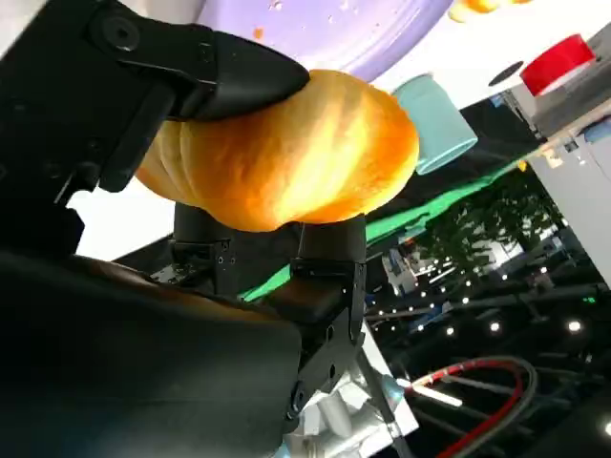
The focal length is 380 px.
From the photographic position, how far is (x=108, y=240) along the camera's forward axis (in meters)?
0.401

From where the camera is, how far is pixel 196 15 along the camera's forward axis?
195mm

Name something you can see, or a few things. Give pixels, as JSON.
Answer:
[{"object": "plate", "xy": [334, 23]}]

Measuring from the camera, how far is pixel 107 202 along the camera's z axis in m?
0.324

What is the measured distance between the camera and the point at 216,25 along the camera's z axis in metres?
0.199

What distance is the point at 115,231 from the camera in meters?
0.387

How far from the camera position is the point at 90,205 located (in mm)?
317
